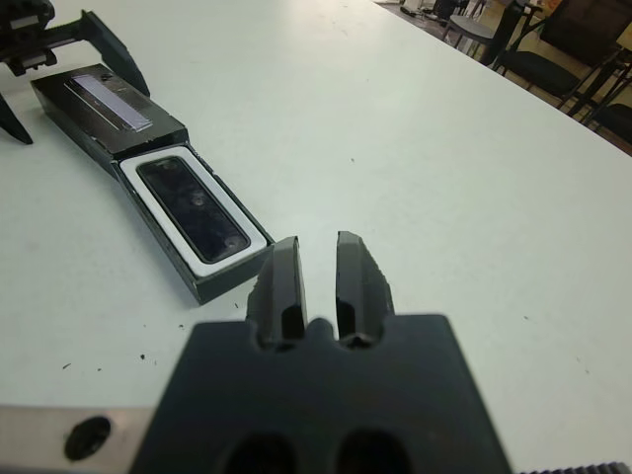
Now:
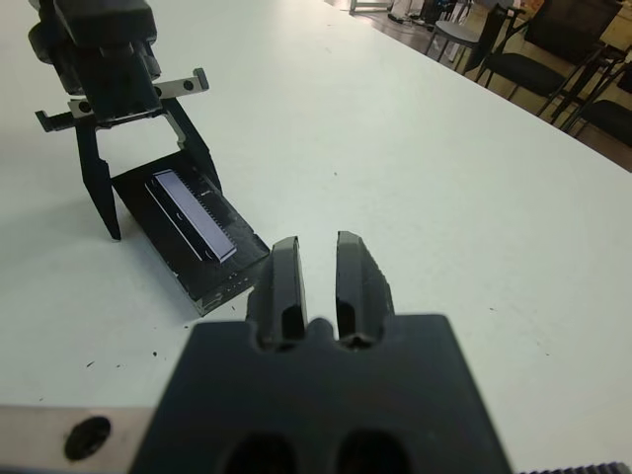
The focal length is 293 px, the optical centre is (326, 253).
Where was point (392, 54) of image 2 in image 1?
[410, 40]
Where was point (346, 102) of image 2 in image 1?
[363, 87]
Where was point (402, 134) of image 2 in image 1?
[423, 125]
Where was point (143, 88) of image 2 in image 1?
moved
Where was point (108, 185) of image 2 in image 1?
moved
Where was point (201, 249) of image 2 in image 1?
moved
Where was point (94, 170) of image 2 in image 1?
moved
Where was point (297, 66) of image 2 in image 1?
[311, 46]
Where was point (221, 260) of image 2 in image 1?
moved
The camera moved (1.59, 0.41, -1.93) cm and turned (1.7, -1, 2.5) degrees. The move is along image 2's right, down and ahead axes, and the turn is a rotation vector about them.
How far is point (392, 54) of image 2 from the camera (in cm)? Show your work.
Same point in image 1: (410, 40)
Lens distortion: small
Corrected for the turn = (410, 40) rotated by (-1.7, 1, -2.5) degrees = (405, 49)
Parallax in x = 405 − 392 = 13 px
Pixels from centre = 405 − 326 = 79 px
Depth = (focal length × move right − pixels from centre × move ahead) ÷ parallax = (293 × 1.59 − 79 × (-1.93)) ÷ 13 = (465.87 − (-152.47)) ÷ 13 = 618.34 ÷ 13 = 47.6 cm
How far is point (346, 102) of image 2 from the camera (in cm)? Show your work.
Same point in image 1: (363, 87)
Lens distortion: small
Corrected for the turn = (363, 87) rotated by (-1.7, 1, -2.5) degrees = (361, 96)
Parallax in x = 361 − 346 = 15 px
Pixels from centre = 361 − 326 = 35 px
Depth = (focal length × move right − pixels from centre × move ahead) ÷ parallax = (293 × 1.59 − 35 × (-1.93)) ÷ 15 = (465.87 − (-67.55)) ÷ 15 = 533.42 ÷ 15 = 35.6 cm
